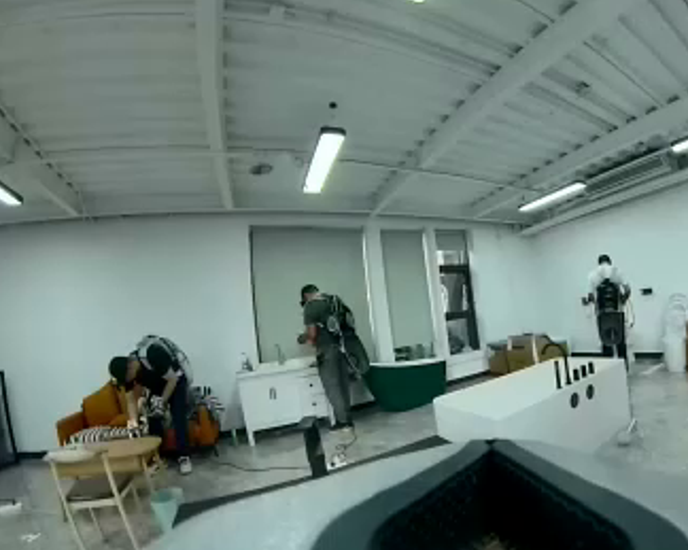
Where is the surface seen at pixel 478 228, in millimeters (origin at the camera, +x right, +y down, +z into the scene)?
(2306, -861, 5296)

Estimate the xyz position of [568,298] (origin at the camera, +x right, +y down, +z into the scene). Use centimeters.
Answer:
(380.4, 39.7, 461.1)

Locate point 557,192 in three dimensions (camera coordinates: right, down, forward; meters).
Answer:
(2.655, -1.148, 3.453)

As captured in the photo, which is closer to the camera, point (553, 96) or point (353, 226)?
point (553, 96)

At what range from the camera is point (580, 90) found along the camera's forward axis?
6.473 feet

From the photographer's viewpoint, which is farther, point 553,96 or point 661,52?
point 553,96

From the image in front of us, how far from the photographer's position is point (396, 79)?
222.4 centimetres

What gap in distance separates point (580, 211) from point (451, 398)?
3.96m

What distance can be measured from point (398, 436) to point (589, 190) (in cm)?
412.8

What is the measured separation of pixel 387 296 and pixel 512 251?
260.7 cm

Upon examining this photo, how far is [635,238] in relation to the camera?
3.34m

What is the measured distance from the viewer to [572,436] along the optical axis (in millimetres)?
1538

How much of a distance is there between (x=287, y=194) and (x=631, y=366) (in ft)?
17.18

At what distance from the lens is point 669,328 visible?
262.1 centimetres

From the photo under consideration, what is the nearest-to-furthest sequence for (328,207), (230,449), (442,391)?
(230,449)
(442,391)
(328,207)

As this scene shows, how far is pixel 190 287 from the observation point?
4.22m

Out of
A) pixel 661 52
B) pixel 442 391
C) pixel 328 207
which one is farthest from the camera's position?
pixel 328 207

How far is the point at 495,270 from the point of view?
5206 mm

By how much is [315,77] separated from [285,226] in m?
2.59

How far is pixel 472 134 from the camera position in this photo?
9.511 ft

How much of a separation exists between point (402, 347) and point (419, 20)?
13.352 feet

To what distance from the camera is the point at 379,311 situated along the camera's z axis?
462.8cm

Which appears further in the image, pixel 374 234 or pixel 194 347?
pixel 374 234
